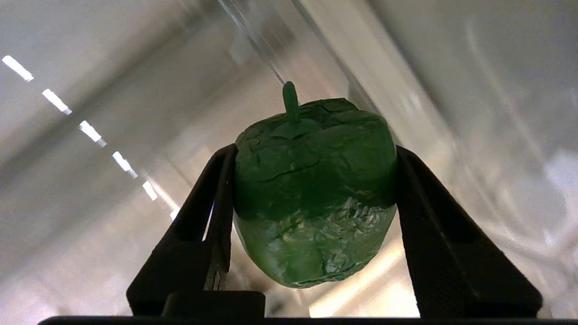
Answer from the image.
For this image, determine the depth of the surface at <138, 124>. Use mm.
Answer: about 218mm
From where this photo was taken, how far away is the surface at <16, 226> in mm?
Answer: about 216mm
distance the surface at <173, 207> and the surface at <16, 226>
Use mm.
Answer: about 114mm
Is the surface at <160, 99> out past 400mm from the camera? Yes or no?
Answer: no
